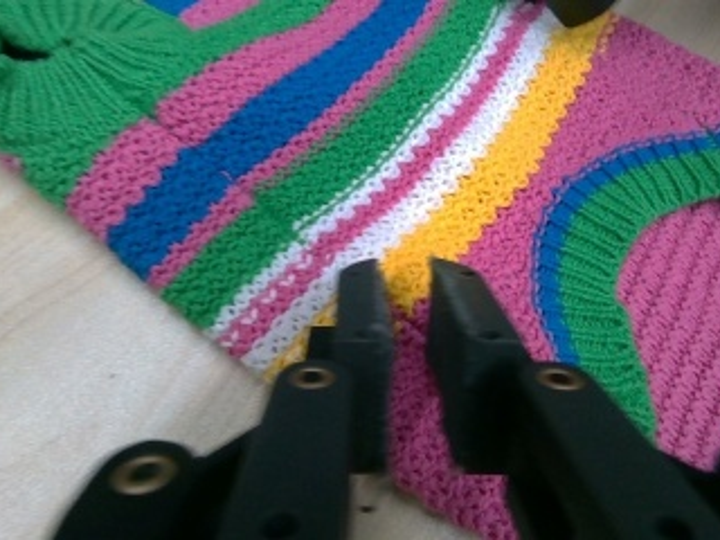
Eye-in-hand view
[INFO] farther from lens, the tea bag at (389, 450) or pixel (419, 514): no tea bag in view
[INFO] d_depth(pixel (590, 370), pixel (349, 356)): 1.3in
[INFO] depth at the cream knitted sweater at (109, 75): not in the image
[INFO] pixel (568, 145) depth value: 5.5in
